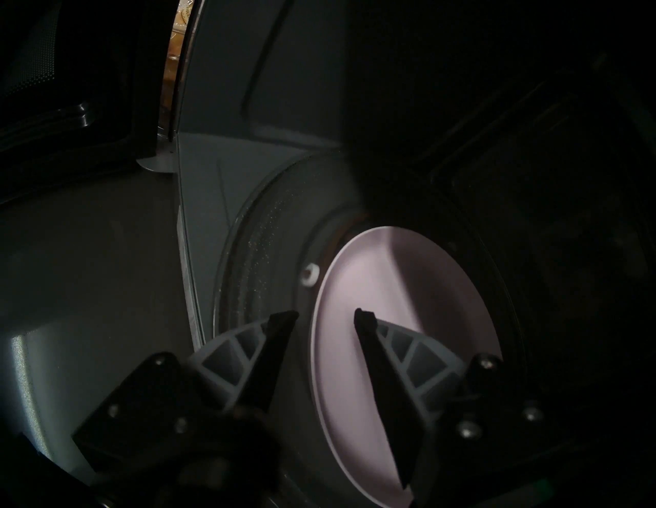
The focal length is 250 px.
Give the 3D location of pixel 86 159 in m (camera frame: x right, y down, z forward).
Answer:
(-0.158, -0.059, 0.136)

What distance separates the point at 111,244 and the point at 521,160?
0.405m

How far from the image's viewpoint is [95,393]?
4.37 inches

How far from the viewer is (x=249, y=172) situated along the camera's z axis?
175 mm

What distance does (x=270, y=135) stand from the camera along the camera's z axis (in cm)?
19.4

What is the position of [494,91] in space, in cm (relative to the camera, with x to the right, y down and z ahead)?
(17.7, -16.2, 22.3)

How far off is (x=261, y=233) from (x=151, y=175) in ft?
0.371

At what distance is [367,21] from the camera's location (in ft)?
0.437

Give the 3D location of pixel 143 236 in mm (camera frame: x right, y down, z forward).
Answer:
(-127, -8, 163)

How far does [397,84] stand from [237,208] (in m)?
0.162

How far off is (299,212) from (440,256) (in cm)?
12.6

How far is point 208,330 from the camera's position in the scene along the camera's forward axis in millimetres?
122

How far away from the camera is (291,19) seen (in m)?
0.119

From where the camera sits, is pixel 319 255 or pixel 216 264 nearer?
pixel 216 264

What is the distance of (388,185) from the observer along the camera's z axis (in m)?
0.250

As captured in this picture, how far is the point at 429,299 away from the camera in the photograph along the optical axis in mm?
203

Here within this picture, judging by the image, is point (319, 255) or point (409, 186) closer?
point (319, 255)

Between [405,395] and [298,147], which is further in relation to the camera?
[298,147]

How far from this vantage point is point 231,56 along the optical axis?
129 mm

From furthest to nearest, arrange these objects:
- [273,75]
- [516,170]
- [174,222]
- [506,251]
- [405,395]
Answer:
[506,251]
[516,170]
[174,222]
[273,75]
[405,395]

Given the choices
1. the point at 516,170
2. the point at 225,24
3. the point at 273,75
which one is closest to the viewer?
the point at 225,24

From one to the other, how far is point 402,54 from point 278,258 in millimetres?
171

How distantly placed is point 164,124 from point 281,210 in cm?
10.6
